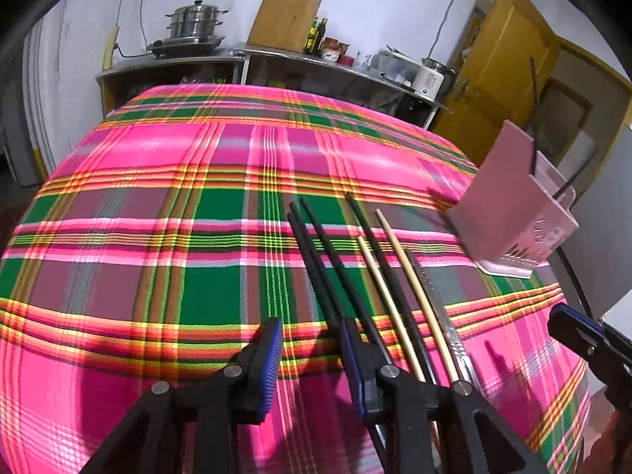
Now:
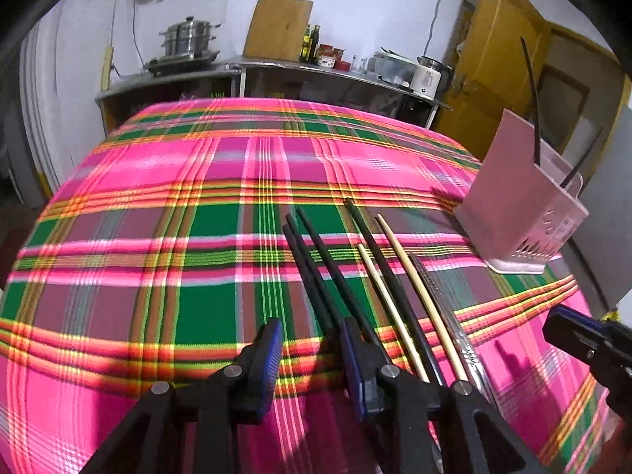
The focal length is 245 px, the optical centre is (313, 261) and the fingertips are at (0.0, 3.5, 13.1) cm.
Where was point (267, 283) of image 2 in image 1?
[271, 268]
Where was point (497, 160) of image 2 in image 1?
[495, 168]
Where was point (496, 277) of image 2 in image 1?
[485, 278]
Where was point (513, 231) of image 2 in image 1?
[505, 235]
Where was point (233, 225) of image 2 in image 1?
[238, 210]
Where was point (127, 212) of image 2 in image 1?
[131, 191]
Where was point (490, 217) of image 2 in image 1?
[483, 221]
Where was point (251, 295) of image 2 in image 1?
[255, 278]
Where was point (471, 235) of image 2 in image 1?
[463, 236]
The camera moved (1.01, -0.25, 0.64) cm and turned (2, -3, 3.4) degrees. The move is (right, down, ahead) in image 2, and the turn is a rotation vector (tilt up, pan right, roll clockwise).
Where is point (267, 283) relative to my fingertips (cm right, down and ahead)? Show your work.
Match in image 1: (271, 268)
Lens distortion: small
Without the rotation = (271, 268) rotated by (-2, 3, -3.4) degrees = (285, 279)
Disparity in x = 285 - 267 = 18 px
Pixels from centre = 285 - 313 = -28 px
Depth = (focal length * move right - pixels from centre * move ahead) / disparity = (245 * 1.01 - (-28) * 0.64) / 18 = (247.45 - (-17.92)) / 18 = 265.37 / 18 = 14.7 cm
Right of the camera = (x - centre x) * depth / focal length = (267 - 313) * 14.7 / 245 = -2.8 cm
Down from the camera = (y - centre y) * depth / focal length = (283 - 261) * 14.7 / 245 = 1.3 cm
Offset = (right, down, depth) - fingertips = (-2.8, 1.3, 14.7) - (0.0, 3.5, 13.1) = (-2.8, -2.2, 1.6) cm
Between the fingers? no
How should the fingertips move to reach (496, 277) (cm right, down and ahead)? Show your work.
Match in image 1: (485, 278)
Lens distortion: too large to triangulate
Depth ~ 18.8 cm
Right of the camera ~ 17.7 cm
Down from the camera ~ 1.6 cm
Offset = (right, down, depth) - fingertips = (17.7, 1.6, 18.8) - (0.0, 3.5, 13.1) = (17.7, -1.9, 5.7) cm
Between the fingers? no
